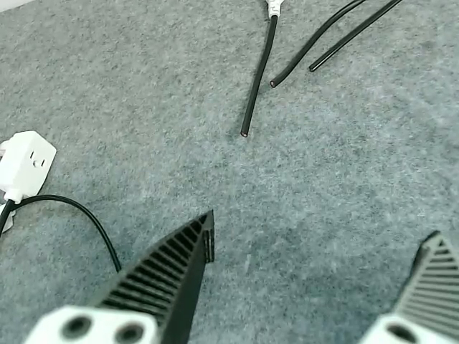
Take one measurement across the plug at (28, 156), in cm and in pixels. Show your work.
True size ≈ 5.1 cm
Endpoints: (28, 131), (28, 196)
Size in pixels = 196 − 131 = 65 px
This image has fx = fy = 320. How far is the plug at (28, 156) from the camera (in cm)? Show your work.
Depth = focal length × true size ÷ size in pixels = 320 × 5.1 ÷ 65 = 25.1 cm
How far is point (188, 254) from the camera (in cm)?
10.6
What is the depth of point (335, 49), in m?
0.245
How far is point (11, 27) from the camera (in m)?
0.380
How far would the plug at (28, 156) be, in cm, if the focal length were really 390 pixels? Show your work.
Depth = focal length × true size ÷ size in pixels = 390 × 5.1 ÷ 65 = 30.6 cm
